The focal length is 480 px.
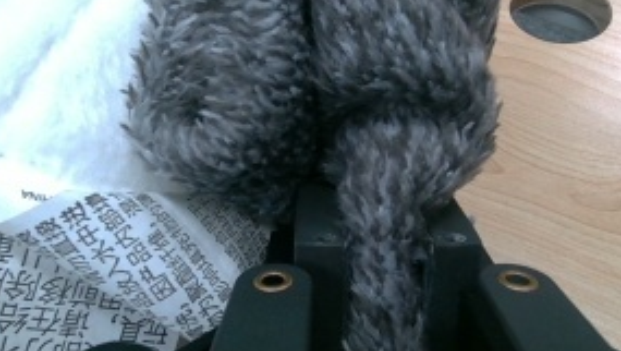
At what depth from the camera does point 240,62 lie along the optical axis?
84mm

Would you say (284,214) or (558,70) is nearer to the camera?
(284,214)

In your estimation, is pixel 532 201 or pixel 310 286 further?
pixel 532 201

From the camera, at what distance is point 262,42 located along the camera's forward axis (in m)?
0.083

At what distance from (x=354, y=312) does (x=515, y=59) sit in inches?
7.63

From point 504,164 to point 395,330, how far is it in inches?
5.72

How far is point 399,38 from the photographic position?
7.8 centimetres

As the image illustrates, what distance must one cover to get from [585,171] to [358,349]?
16.0cm

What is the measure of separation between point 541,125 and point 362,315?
167mm

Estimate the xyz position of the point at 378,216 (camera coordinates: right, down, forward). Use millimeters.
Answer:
(11, 7, 80)

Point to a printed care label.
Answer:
[86, 277]

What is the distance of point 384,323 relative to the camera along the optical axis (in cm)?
7.6

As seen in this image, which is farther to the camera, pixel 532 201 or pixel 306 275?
pixel 532 201

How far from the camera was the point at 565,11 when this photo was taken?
24.9 centimetres

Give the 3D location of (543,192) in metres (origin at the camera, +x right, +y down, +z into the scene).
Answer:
(0.096, 0.007, 0.191)

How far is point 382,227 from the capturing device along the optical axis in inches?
3.12

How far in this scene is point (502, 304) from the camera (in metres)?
0.066

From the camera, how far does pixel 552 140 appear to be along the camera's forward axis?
0.202m
